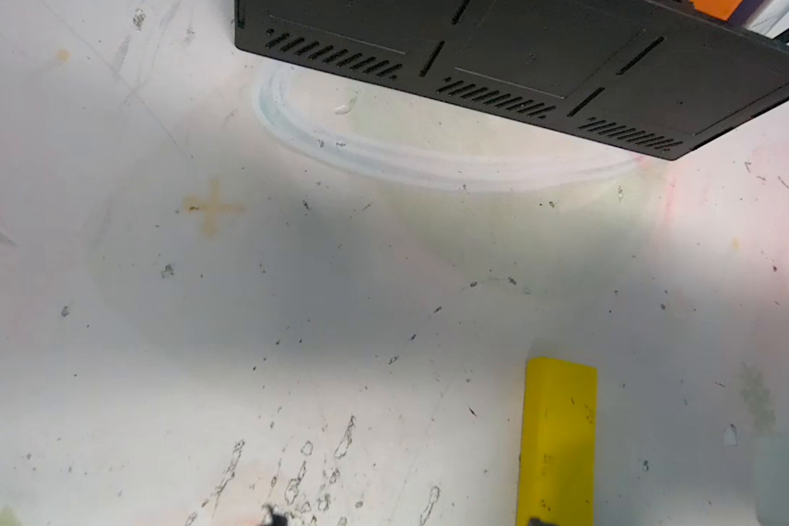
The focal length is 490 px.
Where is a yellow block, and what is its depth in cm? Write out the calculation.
Pixel: (558, 411)
Opposite edges: (519, 470), (593, 474)
Span in pixels = sqrt((593 - 519)**2 + (474 - 470)**2) = 74 px
Physical span ~ 3.3 cm
Distance = focal length * physical span / span in pixels = 490 * 3.3 / 74 = 21.9 cm
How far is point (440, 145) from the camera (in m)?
0.245
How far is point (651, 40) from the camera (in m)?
0.202
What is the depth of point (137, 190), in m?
0.198
